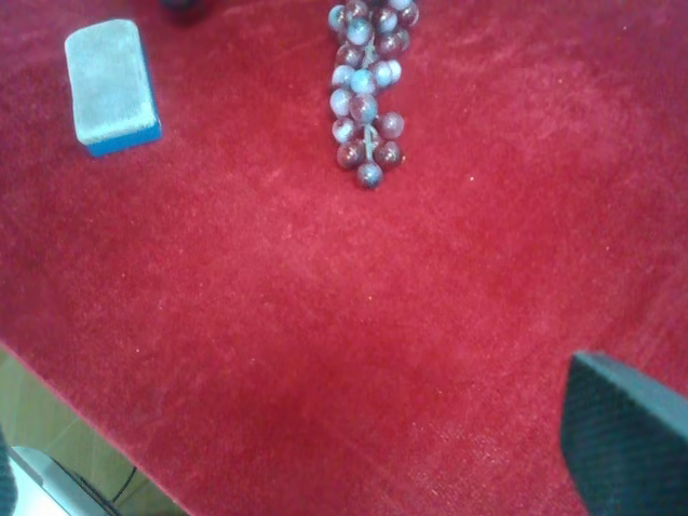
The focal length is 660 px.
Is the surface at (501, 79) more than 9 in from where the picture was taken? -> Yep.
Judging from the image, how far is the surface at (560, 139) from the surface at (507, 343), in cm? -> Around 15.6 cm.
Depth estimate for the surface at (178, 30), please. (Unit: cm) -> Around 53.6 cm.
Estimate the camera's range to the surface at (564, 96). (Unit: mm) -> Around 466 mm.
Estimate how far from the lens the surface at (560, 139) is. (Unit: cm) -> Around 44.6 cm.
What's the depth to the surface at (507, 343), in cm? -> Around 37.3 cm.
